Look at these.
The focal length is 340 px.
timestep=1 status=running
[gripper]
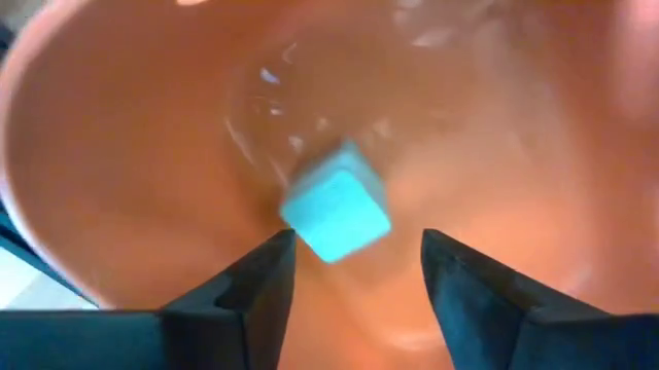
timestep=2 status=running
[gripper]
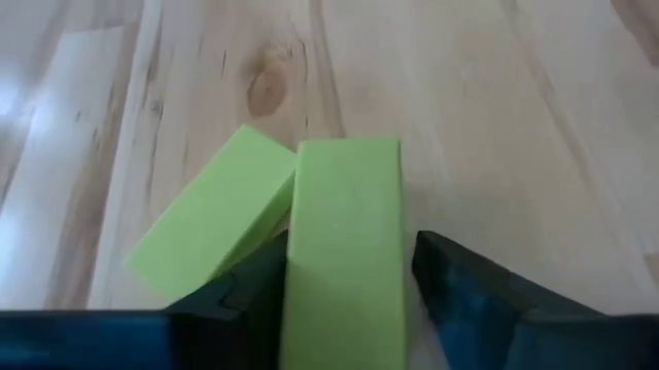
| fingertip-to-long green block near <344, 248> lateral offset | Left: 0.3 inches. |
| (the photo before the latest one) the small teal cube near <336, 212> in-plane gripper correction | Left: 0.3 inches / up: 0.2 inches. |
